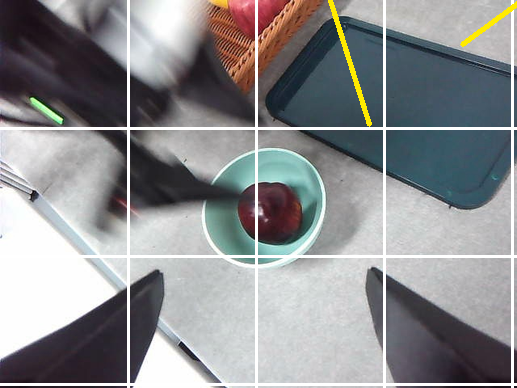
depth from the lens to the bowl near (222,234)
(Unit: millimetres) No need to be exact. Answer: The camera sees the bowl near (222,234) at a depth of 360 mm.
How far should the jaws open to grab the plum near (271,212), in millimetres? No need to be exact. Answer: The real-world width of the plum near (271,212) is close to 62 mm.
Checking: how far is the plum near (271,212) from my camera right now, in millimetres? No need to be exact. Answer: The plum near (271,212) lies at roughly 323 mm from the camera.
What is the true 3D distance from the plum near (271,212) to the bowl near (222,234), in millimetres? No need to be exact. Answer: The real-world distance between the plum near (271,212) and the bowl near (222,234) is approximately 65 mm.
